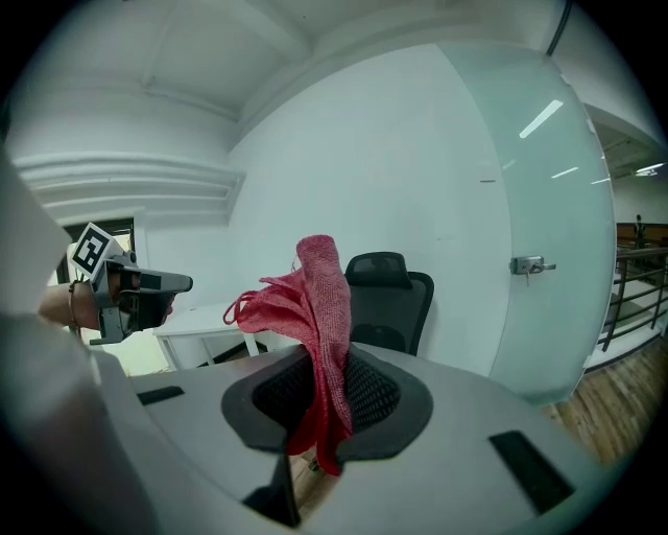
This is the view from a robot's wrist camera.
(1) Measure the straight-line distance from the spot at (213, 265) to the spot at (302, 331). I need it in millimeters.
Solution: Looks like 2079mm.
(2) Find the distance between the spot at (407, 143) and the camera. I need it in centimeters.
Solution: That's 71.0cm.
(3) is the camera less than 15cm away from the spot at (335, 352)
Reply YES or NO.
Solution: YES
